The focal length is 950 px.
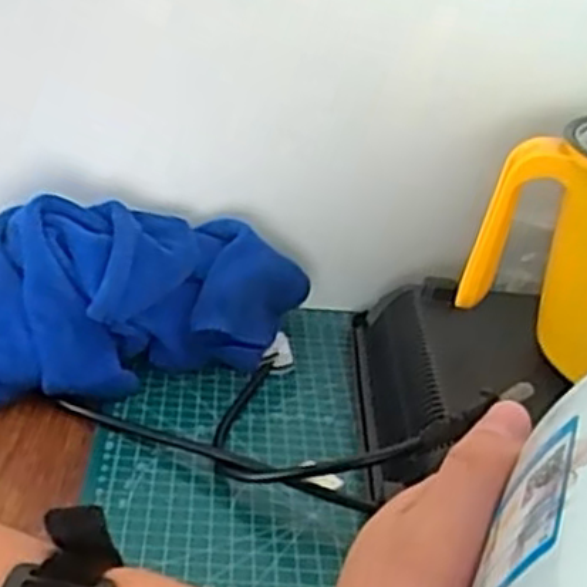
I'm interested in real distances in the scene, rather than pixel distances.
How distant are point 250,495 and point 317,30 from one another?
37.93 inches

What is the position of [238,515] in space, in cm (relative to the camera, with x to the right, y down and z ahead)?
(-2.7, 11.0, 46.6)

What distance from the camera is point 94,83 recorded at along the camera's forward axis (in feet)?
4.72

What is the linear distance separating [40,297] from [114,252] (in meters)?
0.05

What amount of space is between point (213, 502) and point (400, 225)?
103.8 centimetres

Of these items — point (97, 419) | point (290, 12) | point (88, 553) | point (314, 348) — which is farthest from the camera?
point (290, 12)

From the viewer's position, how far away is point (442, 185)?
139.8 cm

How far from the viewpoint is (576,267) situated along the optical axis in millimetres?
501

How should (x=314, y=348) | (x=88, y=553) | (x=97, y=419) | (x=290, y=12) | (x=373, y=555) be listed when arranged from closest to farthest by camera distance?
1. (x=373, y=555)
2. (x=88, y=553)
3. (x=97, y=419)
4. (x=314, y=348)
5. (x=290, y=12)

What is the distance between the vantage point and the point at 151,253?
0.56 m

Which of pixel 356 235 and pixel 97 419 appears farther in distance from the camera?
pixel 356 235

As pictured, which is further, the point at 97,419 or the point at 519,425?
the point at 97,419

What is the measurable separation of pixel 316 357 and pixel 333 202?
2.969ft

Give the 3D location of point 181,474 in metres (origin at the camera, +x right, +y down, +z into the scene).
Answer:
(-0.058, 0.093, 0.486)

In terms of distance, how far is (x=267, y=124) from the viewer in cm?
143.9

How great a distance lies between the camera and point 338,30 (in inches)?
51.49

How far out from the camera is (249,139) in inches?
57.88

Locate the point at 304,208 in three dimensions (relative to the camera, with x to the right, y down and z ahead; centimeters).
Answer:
(1.8, -13.7, 152.3)

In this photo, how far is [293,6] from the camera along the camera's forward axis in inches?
50.96

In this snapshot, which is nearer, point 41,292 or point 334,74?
point 41,292

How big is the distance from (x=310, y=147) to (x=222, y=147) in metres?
0.14

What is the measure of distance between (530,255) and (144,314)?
0.913 ft

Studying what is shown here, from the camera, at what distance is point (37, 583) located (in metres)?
0.31
